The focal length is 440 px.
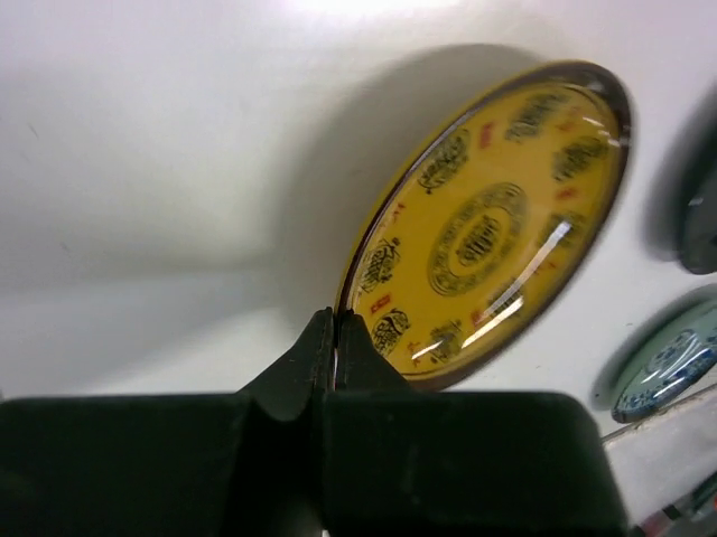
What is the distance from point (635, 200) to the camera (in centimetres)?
23.5

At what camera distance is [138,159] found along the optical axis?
4.76 inches

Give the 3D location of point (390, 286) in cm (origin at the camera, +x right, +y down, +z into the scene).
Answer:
(1.0, 0.7, 16.6)

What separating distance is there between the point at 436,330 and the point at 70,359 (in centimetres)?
13.9

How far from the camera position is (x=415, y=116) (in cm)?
15.0

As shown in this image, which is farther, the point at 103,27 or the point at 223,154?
the point at 223,154

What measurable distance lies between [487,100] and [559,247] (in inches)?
3.51

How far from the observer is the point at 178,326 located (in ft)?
0.520

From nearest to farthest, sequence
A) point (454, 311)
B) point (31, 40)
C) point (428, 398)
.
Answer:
1. point (428, 398)
2. point (31, 40)
3. point (454, 311)

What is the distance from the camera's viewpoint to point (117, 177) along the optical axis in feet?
0.398

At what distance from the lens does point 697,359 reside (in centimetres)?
41.6

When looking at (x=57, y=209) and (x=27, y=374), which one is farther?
(x=27, y=374)

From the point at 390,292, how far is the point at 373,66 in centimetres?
7.9

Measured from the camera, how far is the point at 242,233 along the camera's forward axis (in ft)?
0.485

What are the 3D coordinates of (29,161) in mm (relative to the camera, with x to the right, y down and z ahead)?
(-85, -27, 110)

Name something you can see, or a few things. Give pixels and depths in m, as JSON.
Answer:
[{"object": "yellow plate", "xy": [487, 224], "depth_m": 0.179}]

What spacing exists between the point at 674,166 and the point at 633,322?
5.42 inches

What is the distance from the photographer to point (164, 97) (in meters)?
0.115
